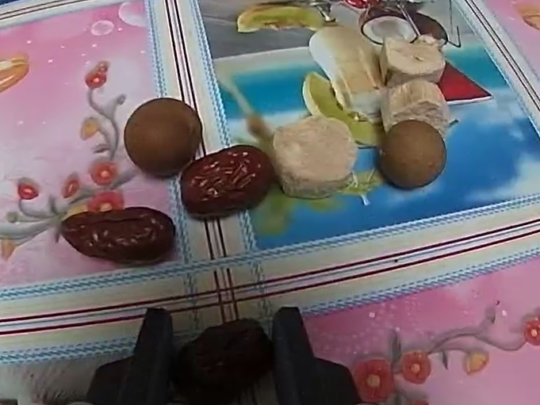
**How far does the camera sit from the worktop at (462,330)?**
12.5cm

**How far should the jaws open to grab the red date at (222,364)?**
1.9cm

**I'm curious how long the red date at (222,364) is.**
2.7cm

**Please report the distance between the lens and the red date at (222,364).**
11.4cm

